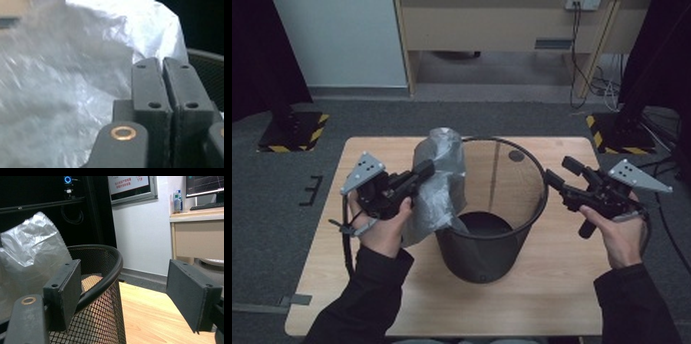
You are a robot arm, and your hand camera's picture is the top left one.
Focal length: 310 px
How far is pixel column 113, row 46 from me, looking through this camera? Roughly is fine. Say it as you would aloud. One hundred forty-six millimetres
How far is the bag at pixel column 40, row 96 from pixel column 47, row 124? Roughly is fine. Say it as you would aloud. Seventeen millimetres
Can you tell me which is farther away, pixel column 86, row 101 or pixel column 70, row 39? Pixel column 70, row 39
Estimate how far from the lens the bag at pixel column 40, row 96 is. Roughly is fine. Say it as you would aloud. One hundred forty-one millimetres
Of pixel column 33, row 90 and pixel column 167, row 127, which is a longer way from the camera? Pixel column 33, row 90
Find the distance between pixel column 119, row 62 and the camera. Roughly is fine. Say it as you would aloud. One hundred forty-two millimetres
